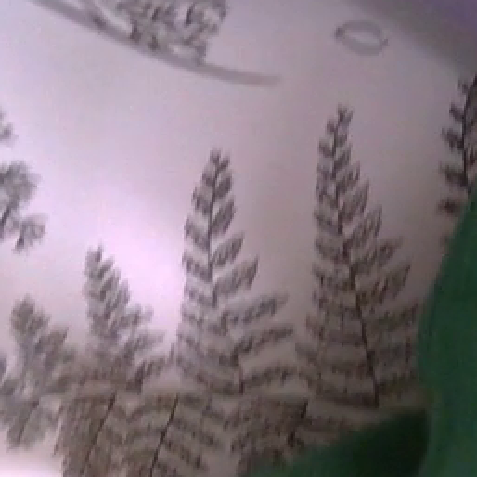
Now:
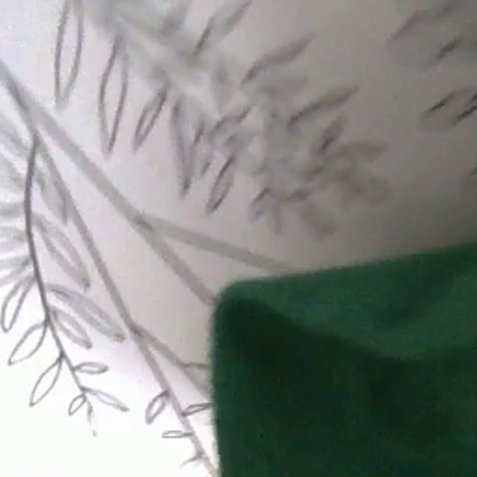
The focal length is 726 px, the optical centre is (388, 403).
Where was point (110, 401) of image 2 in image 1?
out of view
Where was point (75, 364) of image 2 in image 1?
out of view
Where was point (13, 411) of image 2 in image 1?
out of view
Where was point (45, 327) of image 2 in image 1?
out of view
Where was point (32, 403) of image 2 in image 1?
out of view
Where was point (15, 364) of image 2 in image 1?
out of view
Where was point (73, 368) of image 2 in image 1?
out of view
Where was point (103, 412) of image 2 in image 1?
out of view
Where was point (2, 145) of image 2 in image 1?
out of view
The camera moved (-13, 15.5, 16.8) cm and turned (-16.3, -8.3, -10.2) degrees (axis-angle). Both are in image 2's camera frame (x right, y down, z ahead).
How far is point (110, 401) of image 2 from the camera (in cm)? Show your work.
In image 1: out of view, so can't triangulate
Depth by eye: about 9.0 cm
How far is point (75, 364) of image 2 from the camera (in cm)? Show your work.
In image 1: out of view, so can't triangulate
Depth by eye: about 8.6 cm
